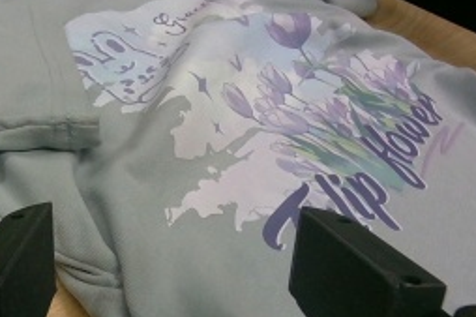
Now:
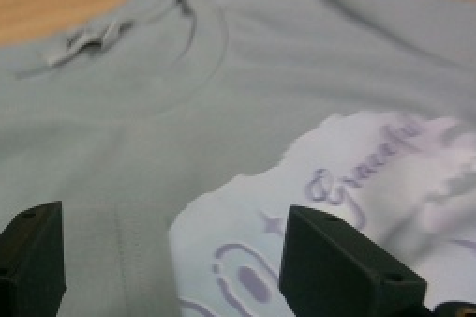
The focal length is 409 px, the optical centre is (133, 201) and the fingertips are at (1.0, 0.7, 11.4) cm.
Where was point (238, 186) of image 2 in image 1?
[110, 14]
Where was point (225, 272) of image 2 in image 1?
[99, 42]
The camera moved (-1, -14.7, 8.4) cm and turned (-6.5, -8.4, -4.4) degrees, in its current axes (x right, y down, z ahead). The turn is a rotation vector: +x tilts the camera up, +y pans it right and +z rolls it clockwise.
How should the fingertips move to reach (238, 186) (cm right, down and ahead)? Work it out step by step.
Same point in image 1: (110, 14)
Lens distortion: small
Without the rotation = (110, 14) rotated by (6.5, 8.4, 4.4) degrees = (188, -46)
Disparity in y = -46 - 186 = -232 px
Pixels from centre = -46 - 201 = -247 px
Depth = (focal length · move down - pixels from centre · move ahead) / disparity = (409 · (-14.7) - (-247) · 8.4) / (-232) = (-6012.3 - (-2074.8)) / (-232) = -3937.5 / (-232) = 17.0 cm
Right of the camera = (x - centre x) · depth / focal length = (238 - 133) · 17.0 / 409 = 4.4 cm
Down from the camera = (y - centre y) · depth / focal length = (186 - 201) · 17.0 / 409 = -0.6 cm
From the fingertips = (right, down, depth) - fingertips = (4.4, -0.6, 17.0) - (1.0, 0.7, 11.4) = (3.4, -1.3, 5.6) cm
Between the fingers? no
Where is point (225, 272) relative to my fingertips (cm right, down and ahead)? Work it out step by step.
Same point in image 1: (99, 42)
Lens distortion: small
Without the rotation = (99, 42) rotated by (6.5, 8.4, 4.4) degrees = (174, -14)
Disparity in y = -14 - 272 = -286 px
Pixels from centre = -14 - 201 = -215 px
Depth = (focal length · move down - pixels from centre · move ahead) / disparity = (409 · (-14.7) - (-215) · 8.4) / (-286) = (-6012.3 - (-1806)) / (-286) = -4206.3 / (-286) = 14.7 cm
Right of the camera = (x - centre x) · depth / focal length = (225 - 133) · 14.7 / 409 = 3.3 cm
Down from the camera = (y - centre y) · depth / focal length = (272 - 201) · 14.7 / 409 = 2.6 cm
From the fingertips = (right, down, depth) - fingertips = (3.3, 2.6, 14.7) - (1.0, 0.7, 11.4) = (2.3, 1.9, 3.3) cm
Between the fingers? no
